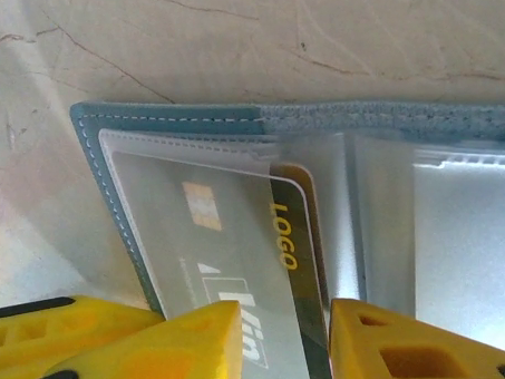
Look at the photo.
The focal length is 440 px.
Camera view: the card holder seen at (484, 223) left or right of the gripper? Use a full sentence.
To center on the card holder seen at (484, 223), the arm must translate right.

